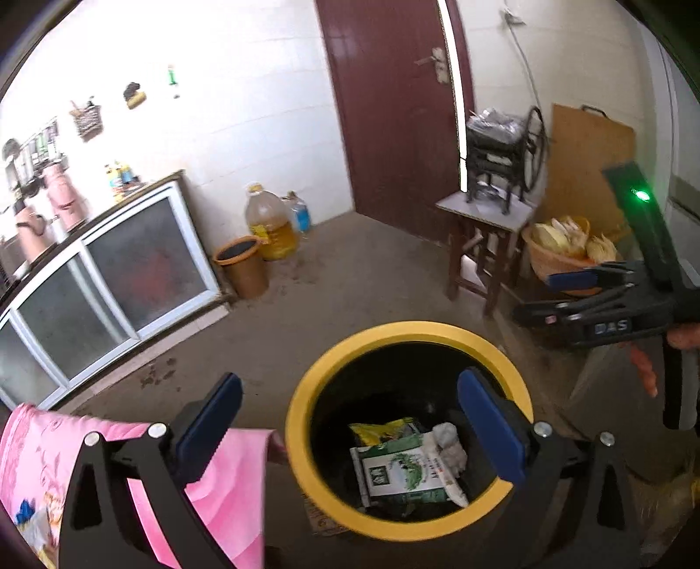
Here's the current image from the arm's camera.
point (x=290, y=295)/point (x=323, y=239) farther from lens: point (x=323, y=239)
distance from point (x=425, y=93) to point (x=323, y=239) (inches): 43.7
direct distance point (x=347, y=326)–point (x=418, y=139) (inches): 39.8
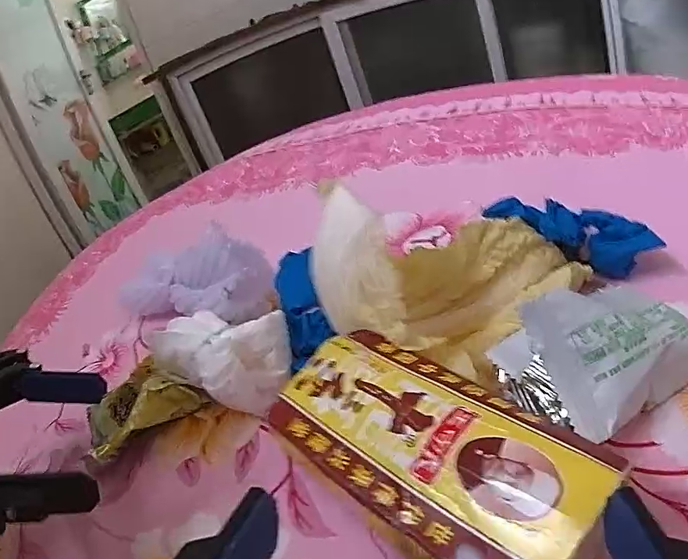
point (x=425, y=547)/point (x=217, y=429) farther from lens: point (x=217, y=429)
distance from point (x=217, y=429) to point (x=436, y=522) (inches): 5.5
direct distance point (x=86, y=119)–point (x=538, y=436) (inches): 104.4
